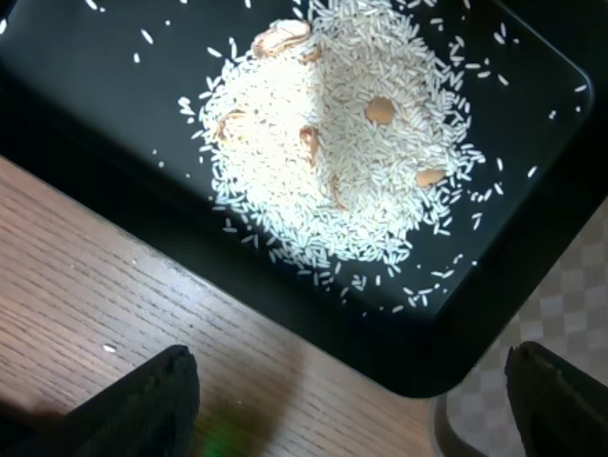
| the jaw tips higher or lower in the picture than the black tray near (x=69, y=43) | lower |
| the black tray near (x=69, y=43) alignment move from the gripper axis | 0.13 m to the left and 0.05 m up |
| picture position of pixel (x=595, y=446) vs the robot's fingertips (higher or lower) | lower |
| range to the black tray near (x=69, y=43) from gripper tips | 0.20 m |
